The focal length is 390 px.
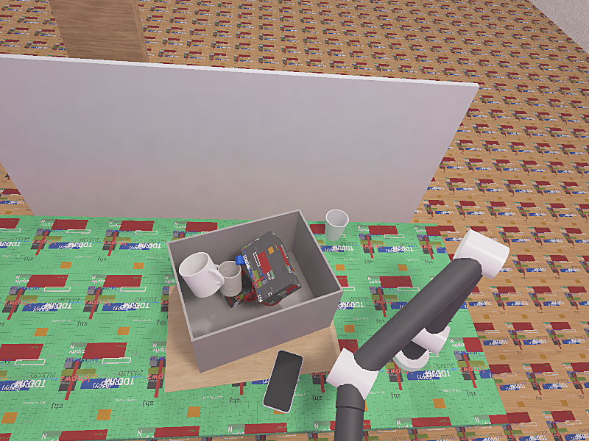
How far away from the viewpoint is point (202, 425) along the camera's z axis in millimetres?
995

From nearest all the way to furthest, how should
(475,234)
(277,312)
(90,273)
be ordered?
(475,234) < (277,312) < (90,273)

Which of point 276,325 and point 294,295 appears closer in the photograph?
point 276,325

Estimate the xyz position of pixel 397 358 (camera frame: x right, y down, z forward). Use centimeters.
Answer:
(29.5, 39.7, 112.5)

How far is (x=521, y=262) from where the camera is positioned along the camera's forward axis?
2.217m

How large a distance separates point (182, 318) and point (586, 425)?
1.773 m

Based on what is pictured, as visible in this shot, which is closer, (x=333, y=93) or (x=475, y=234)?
(x=475, y=234)

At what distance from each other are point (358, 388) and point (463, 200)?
1975 millimetres

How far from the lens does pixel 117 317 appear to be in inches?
45.34

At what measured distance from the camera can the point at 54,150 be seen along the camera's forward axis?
137.0 cm

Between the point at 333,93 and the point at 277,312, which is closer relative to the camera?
the point at 277,312

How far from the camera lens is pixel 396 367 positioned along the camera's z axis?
1.139 metres

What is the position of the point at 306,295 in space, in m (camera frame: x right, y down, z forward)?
(0.039, 0.242, 1.254)

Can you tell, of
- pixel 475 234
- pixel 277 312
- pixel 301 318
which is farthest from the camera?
pixel 301 318

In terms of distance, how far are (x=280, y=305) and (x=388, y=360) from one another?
0.445m

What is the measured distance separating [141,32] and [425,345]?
1.740 m

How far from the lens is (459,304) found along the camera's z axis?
0.946 meters

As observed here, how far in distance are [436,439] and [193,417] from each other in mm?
1093

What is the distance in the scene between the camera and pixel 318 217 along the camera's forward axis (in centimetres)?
174.0

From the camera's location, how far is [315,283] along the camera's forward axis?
120.8 centimetres

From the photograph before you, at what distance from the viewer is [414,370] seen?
1128mm

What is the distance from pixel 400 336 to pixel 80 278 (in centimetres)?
97.2

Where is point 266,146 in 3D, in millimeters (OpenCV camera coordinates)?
(-102, -267, 1409)
